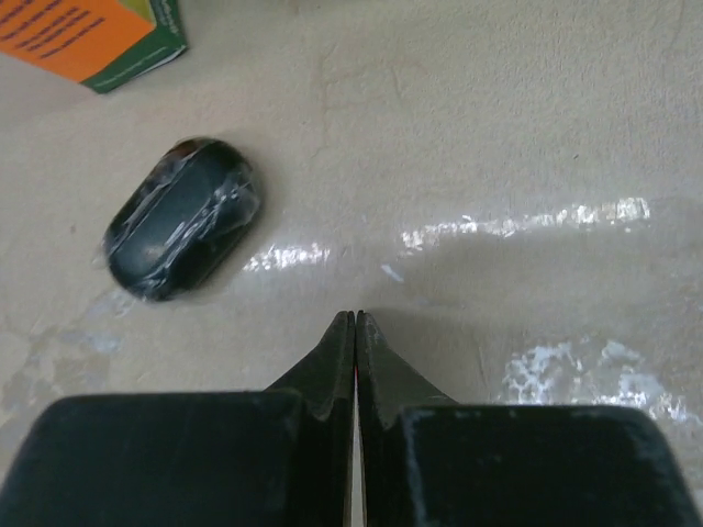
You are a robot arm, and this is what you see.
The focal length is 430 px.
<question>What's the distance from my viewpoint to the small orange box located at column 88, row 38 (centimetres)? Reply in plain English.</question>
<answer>Looks like 14.7 cm.</answer>
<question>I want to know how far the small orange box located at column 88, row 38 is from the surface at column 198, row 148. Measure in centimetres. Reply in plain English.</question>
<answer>About 5.4 cm, straight-line.</answer>
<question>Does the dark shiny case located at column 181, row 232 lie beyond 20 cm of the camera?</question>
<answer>No.</answer>
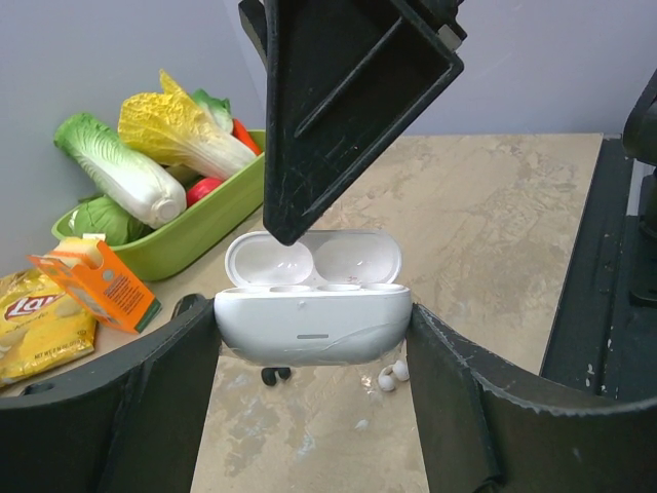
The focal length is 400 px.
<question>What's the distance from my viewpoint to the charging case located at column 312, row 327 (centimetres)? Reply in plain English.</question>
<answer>Looks like 12.8 cm.</answer>
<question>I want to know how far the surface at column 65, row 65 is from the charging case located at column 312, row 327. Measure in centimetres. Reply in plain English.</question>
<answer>About 71.2 cm, straight-line.</answer>
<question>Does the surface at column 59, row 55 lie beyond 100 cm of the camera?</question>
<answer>No.</answer>
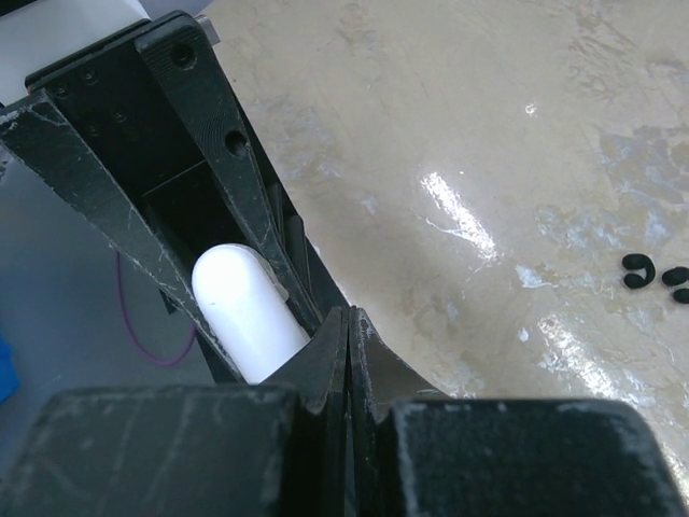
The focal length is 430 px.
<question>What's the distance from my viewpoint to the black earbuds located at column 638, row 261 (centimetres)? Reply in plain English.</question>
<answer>Looks like 31.8 cm.</answer>
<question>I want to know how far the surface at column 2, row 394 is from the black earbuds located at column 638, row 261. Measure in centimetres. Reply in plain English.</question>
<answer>About 63.8 cm, straight-line.</answer>
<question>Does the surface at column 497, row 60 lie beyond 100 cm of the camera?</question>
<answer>No.</answer>
